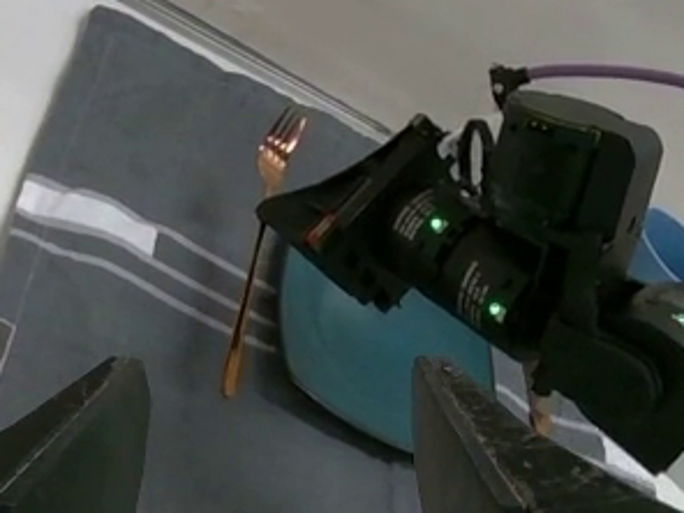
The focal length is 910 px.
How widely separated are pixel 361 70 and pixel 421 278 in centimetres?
38.7

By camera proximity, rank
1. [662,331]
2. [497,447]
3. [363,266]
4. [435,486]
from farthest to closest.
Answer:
1. [363,266]
2. [662,331]
3. [435,486]
4. [497,447]

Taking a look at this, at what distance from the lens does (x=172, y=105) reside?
0.653 m

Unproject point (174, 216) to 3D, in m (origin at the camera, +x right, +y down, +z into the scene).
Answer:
(-0.110, -0.026, 0.590)

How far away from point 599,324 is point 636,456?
60 mm

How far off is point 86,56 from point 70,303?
216 millimetres

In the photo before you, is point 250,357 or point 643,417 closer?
point 643,417

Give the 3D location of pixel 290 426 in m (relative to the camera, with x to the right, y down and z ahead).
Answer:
(-0.032, 0.104, 0.550)

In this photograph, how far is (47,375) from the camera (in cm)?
47.0

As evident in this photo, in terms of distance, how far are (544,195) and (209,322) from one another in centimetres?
24.1

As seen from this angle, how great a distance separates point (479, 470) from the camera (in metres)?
0.094

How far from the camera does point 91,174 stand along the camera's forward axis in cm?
57.2

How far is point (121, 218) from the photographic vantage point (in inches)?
22.12

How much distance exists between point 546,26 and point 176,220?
37.5cm

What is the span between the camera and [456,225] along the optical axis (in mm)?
454

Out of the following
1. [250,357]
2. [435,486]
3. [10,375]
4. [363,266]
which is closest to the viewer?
[435,486]

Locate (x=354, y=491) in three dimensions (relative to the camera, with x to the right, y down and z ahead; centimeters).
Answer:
(0.7, 14.3, 55.0)

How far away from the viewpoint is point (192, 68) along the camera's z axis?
690 millimetres

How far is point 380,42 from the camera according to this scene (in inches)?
30.91

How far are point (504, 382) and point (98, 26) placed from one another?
40.3 centimetres

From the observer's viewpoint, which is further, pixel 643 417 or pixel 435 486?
pixel 643 417

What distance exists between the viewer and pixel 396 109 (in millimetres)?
836

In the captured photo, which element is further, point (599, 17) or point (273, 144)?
point (599, 17)
